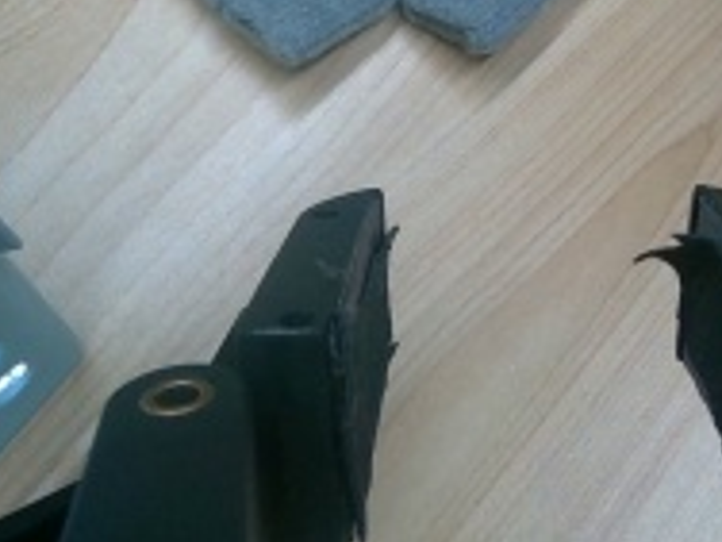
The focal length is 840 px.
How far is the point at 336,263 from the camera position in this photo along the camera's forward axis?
9.5cm

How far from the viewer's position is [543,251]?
0.19 metres

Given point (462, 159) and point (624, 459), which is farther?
point (462, 159)

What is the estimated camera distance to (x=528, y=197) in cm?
19.6

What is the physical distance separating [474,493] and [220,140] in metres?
0.10

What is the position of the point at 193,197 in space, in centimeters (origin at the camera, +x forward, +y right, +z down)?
(19.5, -3.7, -1.6)

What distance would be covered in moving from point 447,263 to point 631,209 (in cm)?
4.8

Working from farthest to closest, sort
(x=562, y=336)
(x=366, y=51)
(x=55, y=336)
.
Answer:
1. (x=366, y=51)
2. (x=562, y=336)
3. (x=55, y=336)

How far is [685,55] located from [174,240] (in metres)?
0.14

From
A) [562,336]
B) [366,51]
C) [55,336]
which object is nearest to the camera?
[55,336]

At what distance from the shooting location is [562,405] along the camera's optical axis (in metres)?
0.18

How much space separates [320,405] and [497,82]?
0.471ft

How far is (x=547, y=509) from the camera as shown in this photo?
171mm

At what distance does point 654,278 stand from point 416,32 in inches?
3.38

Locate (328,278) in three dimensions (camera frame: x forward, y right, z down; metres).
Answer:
(0.091, -0.003, 0.001)

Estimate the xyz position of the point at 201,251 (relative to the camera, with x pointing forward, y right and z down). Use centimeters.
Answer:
(19.1, -3.4, -0.4)

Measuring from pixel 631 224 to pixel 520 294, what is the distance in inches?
1.32

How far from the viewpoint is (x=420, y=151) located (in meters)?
0.20

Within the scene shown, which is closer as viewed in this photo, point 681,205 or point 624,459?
point 624,459

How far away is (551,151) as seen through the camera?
0.20 m

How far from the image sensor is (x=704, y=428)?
177 millimetres

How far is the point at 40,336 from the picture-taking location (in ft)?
0.52
